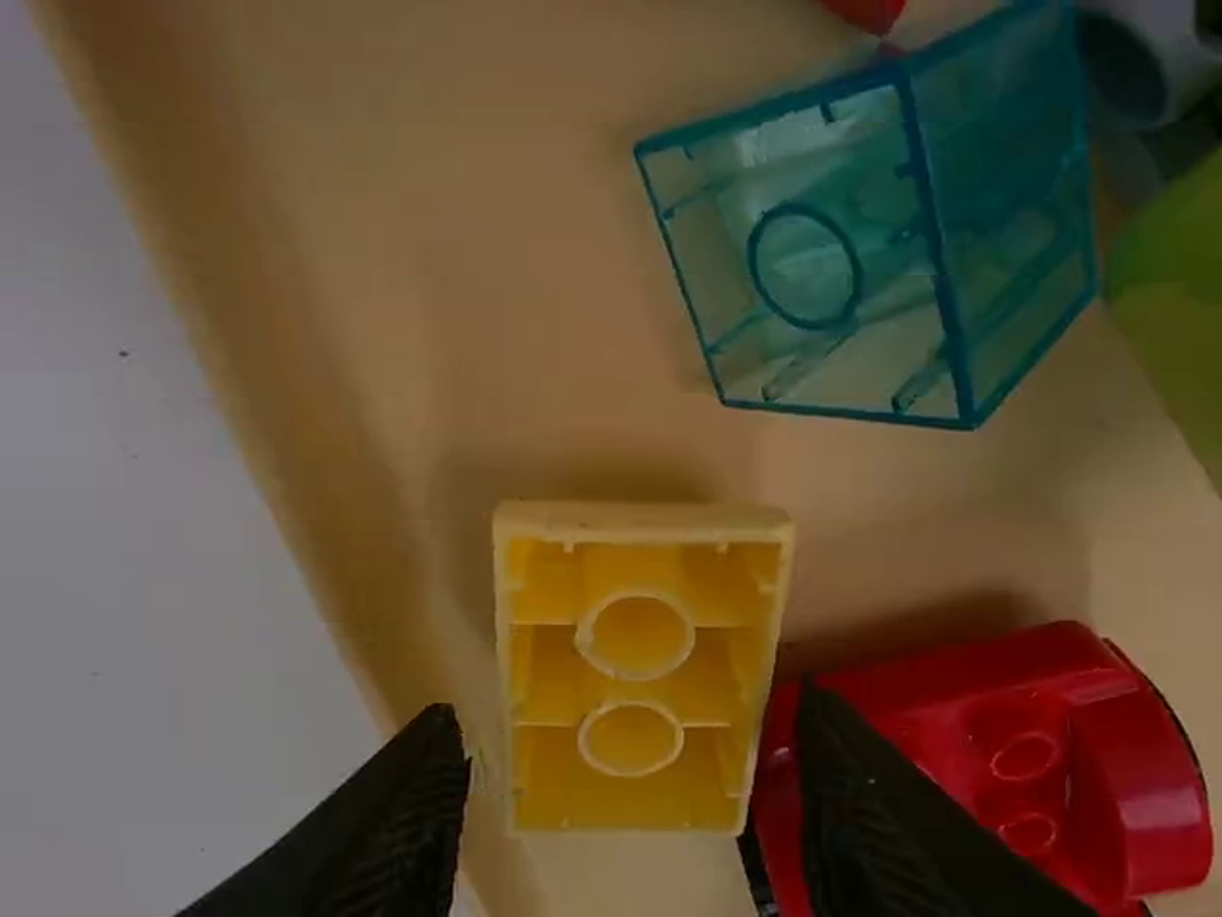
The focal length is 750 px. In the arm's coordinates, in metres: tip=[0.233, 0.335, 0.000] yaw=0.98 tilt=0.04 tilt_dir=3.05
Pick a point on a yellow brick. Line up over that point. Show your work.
Yellow brick: at (638, 763)
Going straight down, the gripper lands at: (631, 736)
Offset right in the picture ~ 0.001 m
Offset up in the picture ~ -0.001 m
Picture right, in the arm's axes = (cos(yaw), sin(yaw)) = (cos(0.98), sin(0.98)) = (0.557, 0.830)
Picture up, in the arm's axes = (-sin(yaw), cos(yaw)) = (-0.830, 0.557)
Move = offset right * picture right + offset up * picture up = 0.001 * (0.557, 0.830) + (-0.001) * (-0.830, 0.557) = (0.001, 0.000) m
Target = tip + move = (0.233, 0.335) + (0.001, 0.000) = (0.234, 0.335) m
Distance to move = sqrt(0.001**2 + 0.000**2) = 0.001 m
Lined up already (within 0.02 m)? 0.001 < 0.02, so yes
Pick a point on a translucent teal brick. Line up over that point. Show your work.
Translucent teal brick: at (820, 270)
Going straight down, the gripper lands at: (631, 736)
Offset right in the picture ~ 0.019 m
Offset up in the picture ~ 0.057 m
Picture right, in the arm's axes = (cos(yaw), sin(yaw)) = (cos(0.98), sin(0.98)) = (0.557, 0.830)
Picture up, in the arm's axes = (-sin(yaw), cos(yaw)) = (-0.830, 0.557)
Move = offset right * picture right + offset up * picture up = 0.019 * (0.557, 0.830) + 0.057 * (-0.830, 0.557) = (-0.037, 0.048) m
Target = tip + move = (0.233, 0.335) + (-0.037, 0.048) = (0.196, 0.383) m
Distance to move = sqrt((-0.037)**2 + 0.048**2) = 0.061 m
Lined up already (within 0.02 m)? 0.061 >= 0.02, so no
